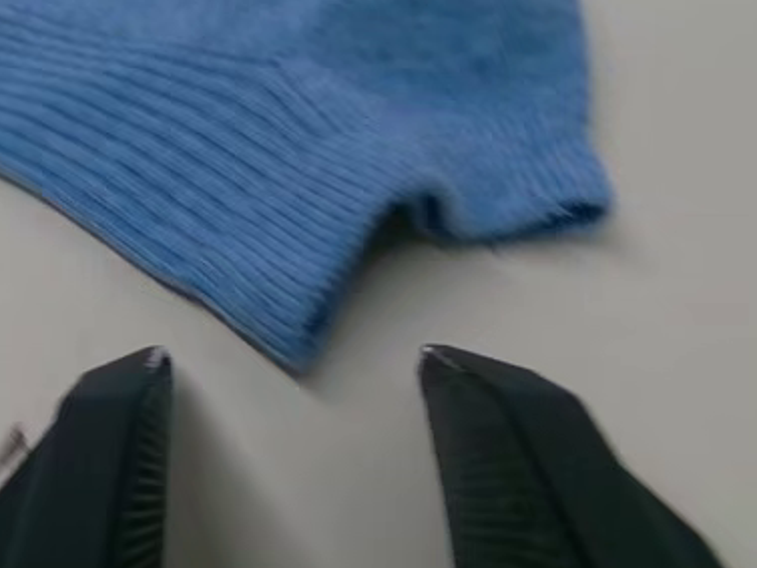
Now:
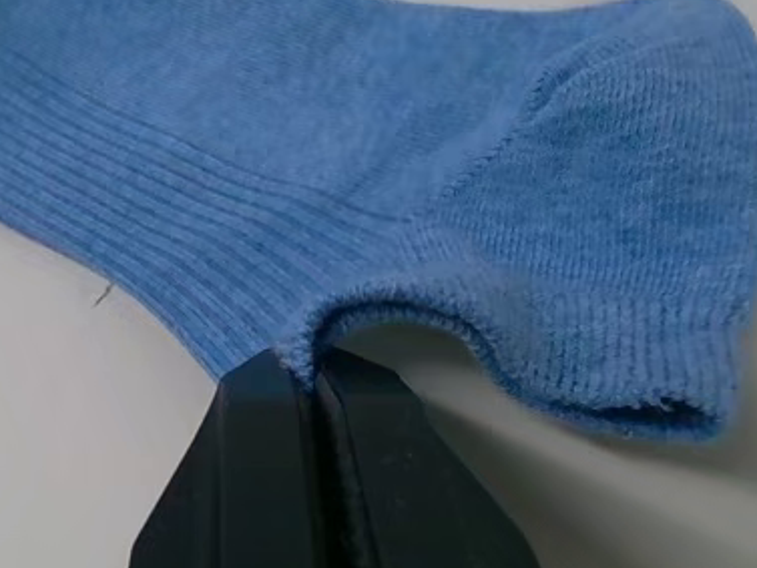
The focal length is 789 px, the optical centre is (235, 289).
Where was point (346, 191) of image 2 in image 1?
moved
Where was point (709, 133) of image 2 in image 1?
moved
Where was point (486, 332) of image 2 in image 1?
moved
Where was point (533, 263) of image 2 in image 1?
moved
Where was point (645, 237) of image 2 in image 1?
moved
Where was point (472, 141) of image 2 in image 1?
moved
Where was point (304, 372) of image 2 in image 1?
on the gripper
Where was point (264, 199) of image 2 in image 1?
moved
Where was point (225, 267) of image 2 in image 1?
moved
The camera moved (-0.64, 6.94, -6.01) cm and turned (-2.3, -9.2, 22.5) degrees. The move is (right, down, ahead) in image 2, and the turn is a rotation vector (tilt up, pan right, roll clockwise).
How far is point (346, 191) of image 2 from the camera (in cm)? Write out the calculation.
Same point in image 1: it moved, so can't triangulate
Depth by eye ≈ 13.4 cm
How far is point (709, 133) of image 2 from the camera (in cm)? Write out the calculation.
Same point in image 1: it moved, so can't triangulate
Depth by eye ≈ 11.0 cm
